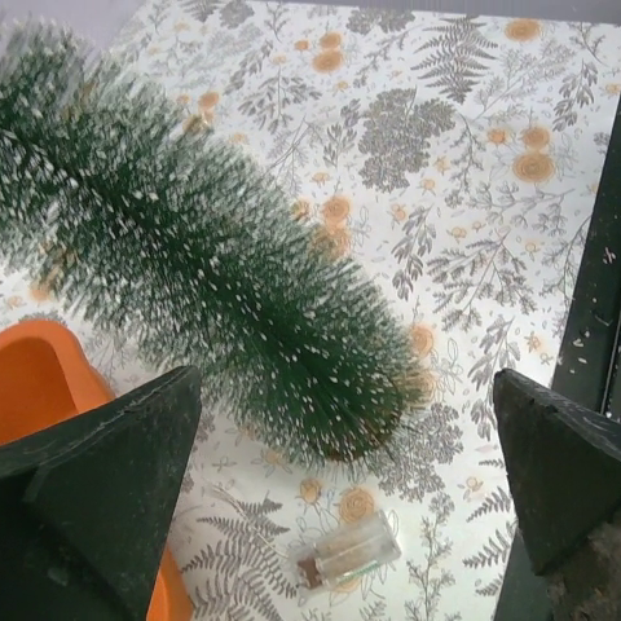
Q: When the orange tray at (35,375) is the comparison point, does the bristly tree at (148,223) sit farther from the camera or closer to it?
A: Closer.
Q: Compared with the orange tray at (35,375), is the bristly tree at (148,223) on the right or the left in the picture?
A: Right.
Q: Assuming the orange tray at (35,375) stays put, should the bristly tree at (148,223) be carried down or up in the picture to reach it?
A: Down.
